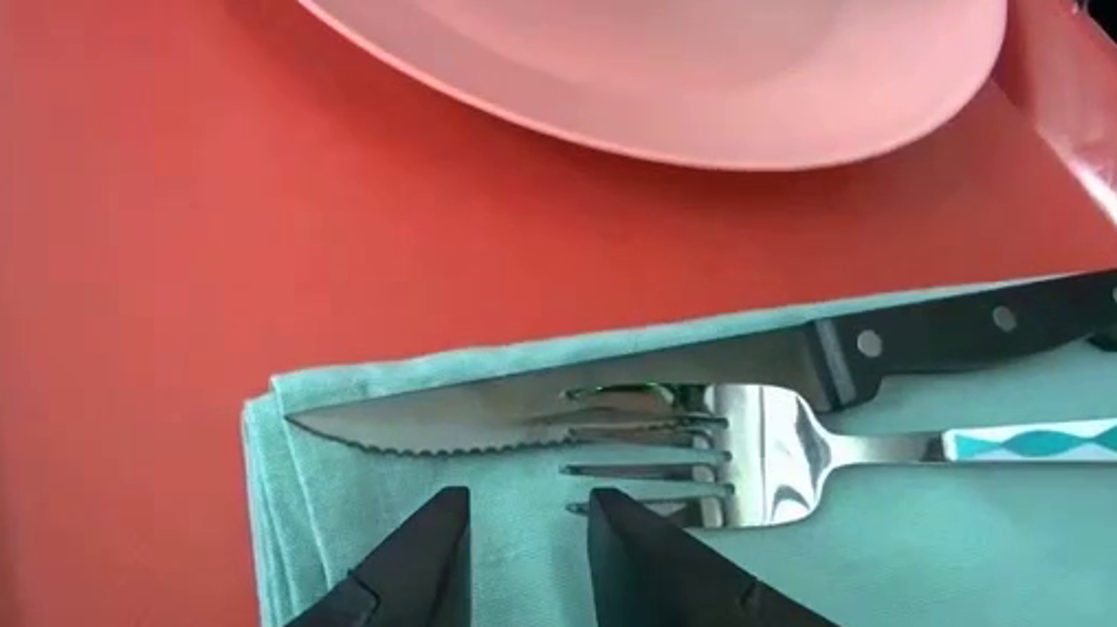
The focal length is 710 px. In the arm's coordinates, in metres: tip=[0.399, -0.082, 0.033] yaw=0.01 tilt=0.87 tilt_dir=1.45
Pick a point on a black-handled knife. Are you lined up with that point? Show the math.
Black-handled knife: at (726, 361)
Where the gripper would land if it went straight down: (516, 563)
Gap right in the image ≈ 0.043 m
Gap up in the image ≈ 0.041 m
Image right, in the arm's axes = (cos(yaw), sin(yaw)) = (cos(0.01), sin(0.01)) = (1.000, 0.010)
Image up, in the arm's axes = (-sin(yaw), cos(yaw)) = (-0.010, 1.000)
Move = gap right × image right + gap up × image up = 0.043 × (1.000, 0.010) + 0.041 × (-0.010, 1.000) = (0.043, 0.041) m
Target = tip + move = (0.399, -0.082) + (0.043, 0.041) = (0.442, -0.041) m
Distance to move = √(0.043² + 0.041²) = 0.059 m
Lined up (within 0.02 m)? 0.059 ≥ 0.02, so no
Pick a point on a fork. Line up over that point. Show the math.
Fork: at (768, 449)
Where the gripper would land if it went straight down: (516, 563)
Gap right in the image ≈ 0.052 m
Gap up in the image ≈ 0.024 m
Image right, in the arm's axes = (cos(yaw), sin(yaw)) = (cos(0.01), sin(0.01)) = (1.000, 0.010)
Image up, in the arm's axes = (-sin(yaw), cos(yaw)) = (-0.010, 1.000)
Move = gap right × image right + gap up × image up = 0.052 × (1.000, 0.010) + 0.024 × (-0.010, 1.000) = (0.052, 0.025) m
Target = tip + move = (0.399, -0.082) + (0.052, 0.025) = (0.451, -0.057) m
Distance to move = √(0.052² + 0.025²) = 0.058 m
Already lined up (within 0.02 m)? 0.058 ≥ 0.02, so no
